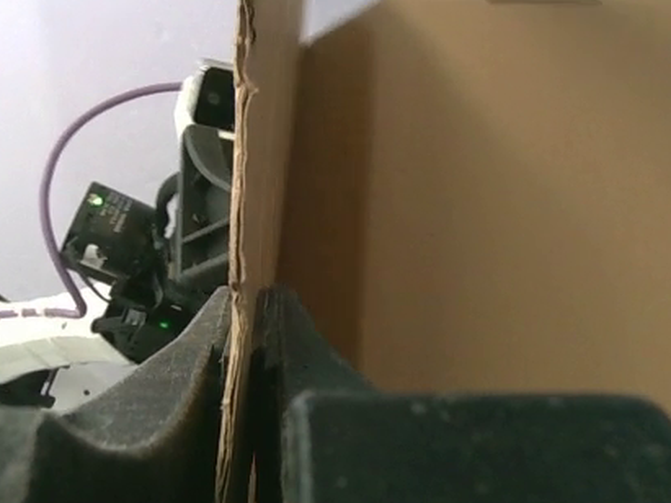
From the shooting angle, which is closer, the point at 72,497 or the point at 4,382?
the point at 72,497

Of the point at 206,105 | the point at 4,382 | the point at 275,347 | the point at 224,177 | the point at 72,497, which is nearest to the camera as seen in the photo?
the point at 72,497

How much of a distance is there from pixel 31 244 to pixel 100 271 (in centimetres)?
53.8

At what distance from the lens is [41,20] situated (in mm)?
788

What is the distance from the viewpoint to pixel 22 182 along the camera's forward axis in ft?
2.83

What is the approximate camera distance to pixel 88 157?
2.888 ft

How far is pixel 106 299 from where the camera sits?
506mm

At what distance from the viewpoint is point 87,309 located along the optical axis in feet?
1.71

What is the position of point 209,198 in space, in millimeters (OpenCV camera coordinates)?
(-72, -31, 364)

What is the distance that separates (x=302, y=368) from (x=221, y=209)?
27.9 cm

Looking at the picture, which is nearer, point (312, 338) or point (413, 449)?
point (413, 449)

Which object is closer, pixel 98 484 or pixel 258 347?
pixel 98 484

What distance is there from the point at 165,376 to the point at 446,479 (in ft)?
0.20

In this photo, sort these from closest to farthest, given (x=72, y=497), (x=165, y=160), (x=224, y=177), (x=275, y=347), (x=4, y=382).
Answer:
(x=72, y=497) < (x=275, y=347) < (x=224, y=177) < (x=4, y=382) < (x=165, y=160)

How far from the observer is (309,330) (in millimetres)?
108

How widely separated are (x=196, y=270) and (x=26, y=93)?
623 millimetres

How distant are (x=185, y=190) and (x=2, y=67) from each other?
58.8 cm

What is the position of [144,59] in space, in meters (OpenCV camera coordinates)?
(-0.261, -0.262, 0.848)

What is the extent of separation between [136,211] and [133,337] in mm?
107

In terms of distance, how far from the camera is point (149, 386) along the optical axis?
0.08 meters

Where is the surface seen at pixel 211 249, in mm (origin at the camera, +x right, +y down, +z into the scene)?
(-68, -1, 350)

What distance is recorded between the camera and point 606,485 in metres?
0.03

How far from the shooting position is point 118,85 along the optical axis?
85.0 cm
